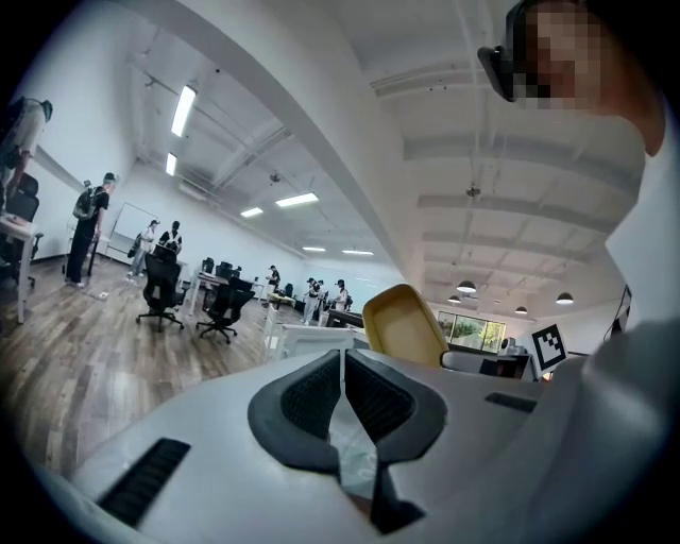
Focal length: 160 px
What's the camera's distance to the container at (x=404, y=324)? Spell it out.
twenty-six centimetres
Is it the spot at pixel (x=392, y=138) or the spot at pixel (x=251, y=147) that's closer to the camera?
the spot at pixel (x=392, y=138)
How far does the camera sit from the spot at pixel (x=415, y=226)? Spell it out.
three hundred eighty-nine centimetres
